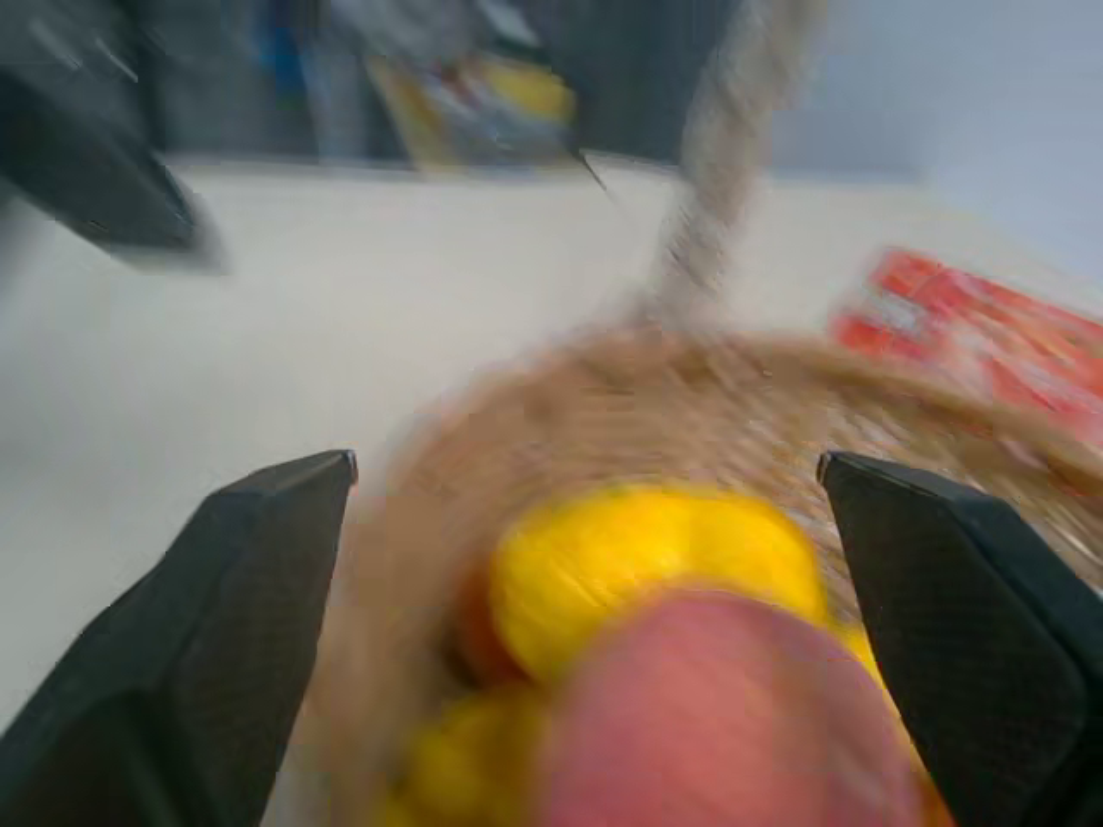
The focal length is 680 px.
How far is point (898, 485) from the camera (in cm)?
8.5
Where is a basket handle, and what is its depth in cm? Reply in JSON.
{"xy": [752, 73], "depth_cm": 15.1}
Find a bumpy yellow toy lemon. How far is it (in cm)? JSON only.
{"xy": [579, 560], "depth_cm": 15.8}
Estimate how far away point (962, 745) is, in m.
0.071
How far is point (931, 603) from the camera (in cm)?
7.6
